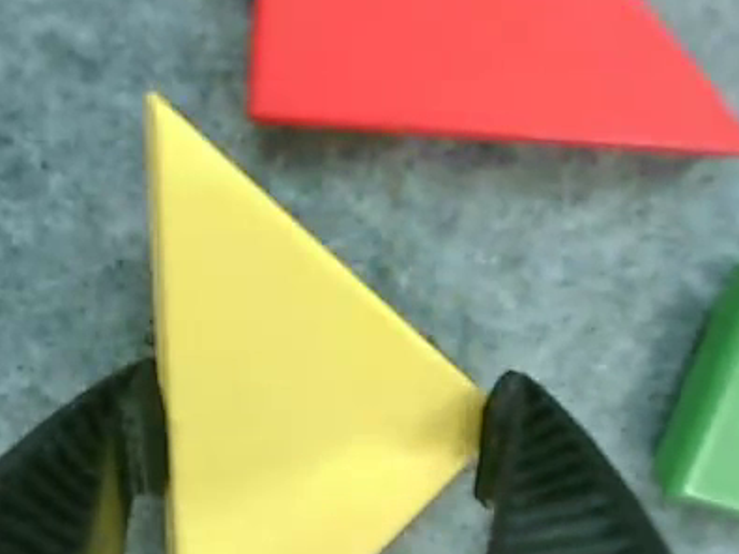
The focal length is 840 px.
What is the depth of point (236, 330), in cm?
10.8
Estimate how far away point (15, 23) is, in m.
0.12
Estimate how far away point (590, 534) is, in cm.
8.9
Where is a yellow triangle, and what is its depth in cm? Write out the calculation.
Position in the image: (317, 416)
Edges: (163, 389), (460, 372)
Size in the image = √((460 - 163)² + (389 - 372)²) = 297 px
True size ≈ 4.0 cm
Distance from the camera = focal length × true size / size in the image = 840 × 4.0 / 297 = 11.3 cm
